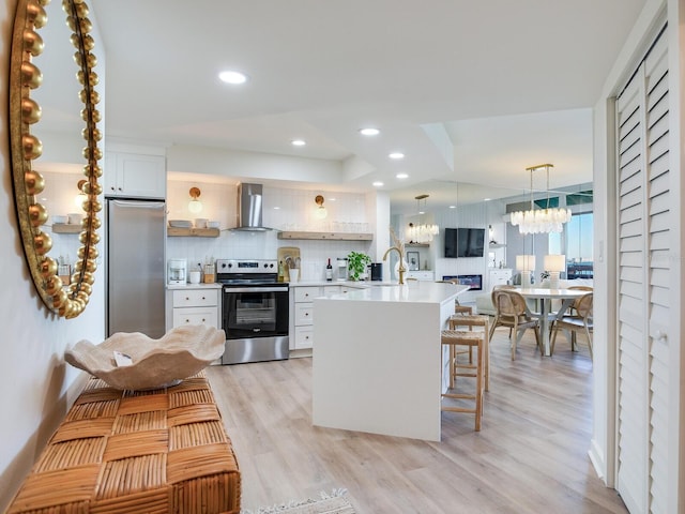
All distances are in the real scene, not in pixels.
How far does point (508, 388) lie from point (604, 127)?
2.42 m

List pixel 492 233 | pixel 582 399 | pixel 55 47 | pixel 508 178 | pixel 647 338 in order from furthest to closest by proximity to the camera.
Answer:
1. pixel 492 233
2. pixel 508 178
3. pixel 582 399
4. pixel 647 338
5. pixel 55 47

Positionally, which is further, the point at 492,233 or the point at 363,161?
the point at 492,233

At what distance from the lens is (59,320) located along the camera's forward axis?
116cm

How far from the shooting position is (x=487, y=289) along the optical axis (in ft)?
26.5

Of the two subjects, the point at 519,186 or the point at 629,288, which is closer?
the point at 629,288

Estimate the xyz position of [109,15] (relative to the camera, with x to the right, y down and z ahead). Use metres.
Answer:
(-0.90, -0.94, 1.62)

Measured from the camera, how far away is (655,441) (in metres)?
1.54

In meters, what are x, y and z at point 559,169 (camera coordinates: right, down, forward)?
(2.97, -1.19, 5.74)

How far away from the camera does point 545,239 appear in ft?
26.9

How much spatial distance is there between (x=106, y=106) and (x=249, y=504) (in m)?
2.46

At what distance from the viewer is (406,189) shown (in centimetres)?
670

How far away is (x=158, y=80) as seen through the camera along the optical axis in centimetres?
225

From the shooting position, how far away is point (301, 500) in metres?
2.01

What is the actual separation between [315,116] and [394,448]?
88.1 inches

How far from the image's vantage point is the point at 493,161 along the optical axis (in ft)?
17.4

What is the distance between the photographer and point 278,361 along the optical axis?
4797 mm

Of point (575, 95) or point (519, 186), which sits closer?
point (575, 95)

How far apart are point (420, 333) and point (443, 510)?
1.04 metres

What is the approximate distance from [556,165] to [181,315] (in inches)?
195

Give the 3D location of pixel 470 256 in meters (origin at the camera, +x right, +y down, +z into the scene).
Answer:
(2.42, -0.01, 7.93)

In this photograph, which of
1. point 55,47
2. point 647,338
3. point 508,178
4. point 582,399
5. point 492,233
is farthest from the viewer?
point 492,233

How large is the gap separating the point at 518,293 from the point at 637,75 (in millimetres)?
3627
